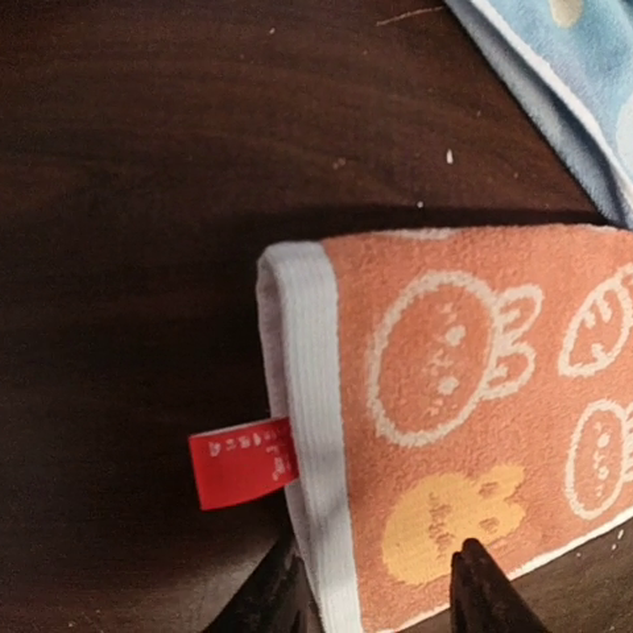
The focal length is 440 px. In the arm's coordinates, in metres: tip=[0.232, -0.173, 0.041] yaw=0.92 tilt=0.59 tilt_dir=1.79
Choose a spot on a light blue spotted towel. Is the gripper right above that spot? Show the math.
Light blue spotted towel: pixel (595, 69)
Where the gripper would land: (350, 529)
Gap right in the picture ≈ 0.102 m
Gap up in the picture ≈ 0.160 m
Picture right, in the arm's axes = (cos(yaw), sin(yaw)) = (cos(0.92), sin(0.92)) = (0.606, 0.796)
Picture up, in the arm's axes = (-sin(yaw), cos(yaw)) = (-0.796, 0.606)
Move = gap right · picture right + gap up · picture up = 0.102 · (0.606, 0.796) + 0.160 · (-0.796, 0.606) = (-0.066, 0.178) m
New position = tip + move = (0.232, -0.173) + (-0.066, 0.178) = (0.166, 0.005) m
Length of the move = √((-0.066)² + 0.178²) = 0.190 m
Lined up (within 0.02 m)? 0.190 ≥ 0.02, so no
